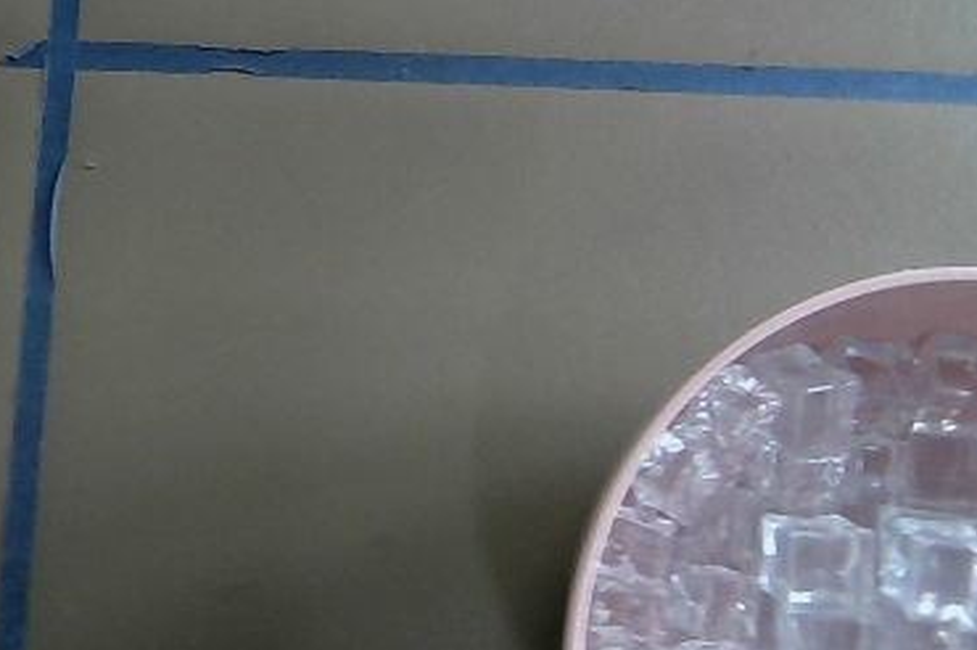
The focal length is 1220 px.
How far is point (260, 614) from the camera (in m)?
0.39
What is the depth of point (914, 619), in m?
0.33
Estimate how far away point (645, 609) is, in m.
0.34
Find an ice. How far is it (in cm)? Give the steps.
Pixel: (938, 564)
Edge pixels: (929, 620), (943, 515)
Apparent span = √((943 − 929)² + (620 − 515)²) = 106 px
Actual span ≈ 2.9 cm
Distance = focal length × actual span / apparent span = 1220 × 2.9 / 106 = 33.4 cm
